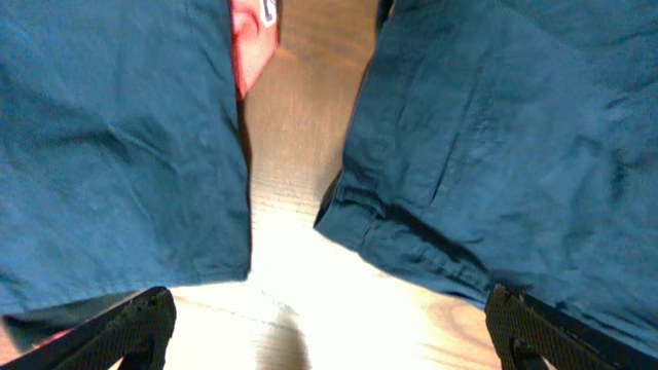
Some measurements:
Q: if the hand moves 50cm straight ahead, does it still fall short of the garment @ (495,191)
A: nope
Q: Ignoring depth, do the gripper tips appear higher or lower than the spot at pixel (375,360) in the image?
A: higher
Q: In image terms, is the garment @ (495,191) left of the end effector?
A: nope
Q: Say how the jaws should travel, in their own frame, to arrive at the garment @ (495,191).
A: right: 15.7cm, down: 7.4cm, forward: 21.5cm
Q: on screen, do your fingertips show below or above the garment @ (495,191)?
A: below
